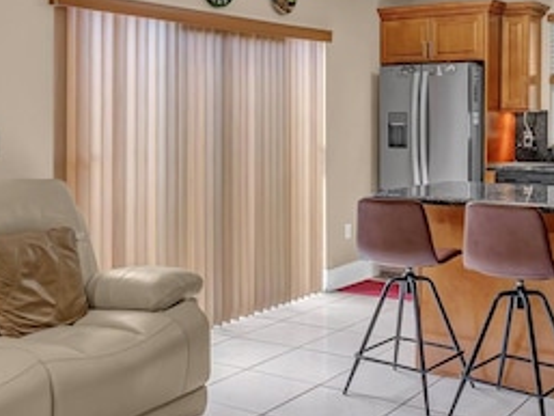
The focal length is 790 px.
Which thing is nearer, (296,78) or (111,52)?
(111,52)

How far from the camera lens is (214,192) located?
5172 millimetres

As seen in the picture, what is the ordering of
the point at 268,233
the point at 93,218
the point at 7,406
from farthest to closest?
the point at 268,233 > the point at 93,218 > the point at 7,406

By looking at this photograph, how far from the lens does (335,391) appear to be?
4062 millimetres

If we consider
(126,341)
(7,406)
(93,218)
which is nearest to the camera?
(7,406)

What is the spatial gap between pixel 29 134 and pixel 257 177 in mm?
1823

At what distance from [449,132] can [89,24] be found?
10.2 ft

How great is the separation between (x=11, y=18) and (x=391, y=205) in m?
2.10

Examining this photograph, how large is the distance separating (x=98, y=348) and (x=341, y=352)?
6.27 feet

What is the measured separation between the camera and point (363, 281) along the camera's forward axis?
6.74 metres

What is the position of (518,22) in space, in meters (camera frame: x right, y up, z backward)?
(2.00, 1.53, -6.36)

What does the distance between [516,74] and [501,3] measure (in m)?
0.60

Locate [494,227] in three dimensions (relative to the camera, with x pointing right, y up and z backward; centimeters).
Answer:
(96, -8, -347)

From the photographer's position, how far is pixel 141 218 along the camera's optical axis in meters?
4.72

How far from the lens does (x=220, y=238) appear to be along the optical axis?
5.27 meters

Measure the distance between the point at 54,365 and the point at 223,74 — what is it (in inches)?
105

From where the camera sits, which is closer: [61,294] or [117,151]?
[61,294]

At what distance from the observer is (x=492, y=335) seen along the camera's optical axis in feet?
13.5

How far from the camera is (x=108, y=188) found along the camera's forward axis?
14.8 ft

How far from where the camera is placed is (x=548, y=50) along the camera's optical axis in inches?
259

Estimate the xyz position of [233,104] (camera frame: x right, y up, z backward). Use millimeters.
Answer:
(-284, 698, -5279)

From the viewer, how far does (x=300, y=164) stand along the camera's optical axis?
5952 millimetres

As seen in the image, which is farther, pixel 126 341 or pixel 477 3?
pixel 477 3
